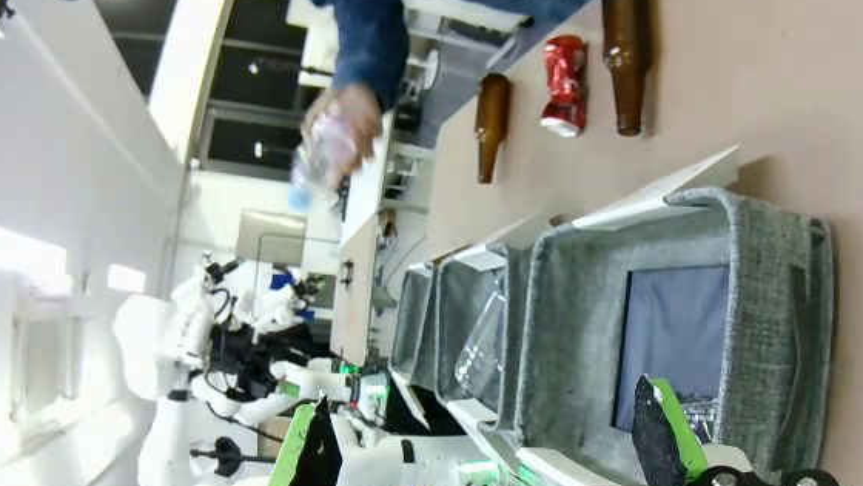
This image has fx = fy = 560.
will need to grip the red can at 561,82, how wide is it
1: 0.050 meters
2: 0.086 meters
Answer: 1
Can you tell how far the CAN basket at 760,293 is from the camera?
1: 2.600 meters
2: 1.262 meters
3: 0.612 meters
4: 0.297 meters
Answer: 4
Tell me the distance from the viewpoint to the red can at 561,82.
1: 0.688 meters
2: 0.358 meters
3: 0.186 meters
Answer: 1
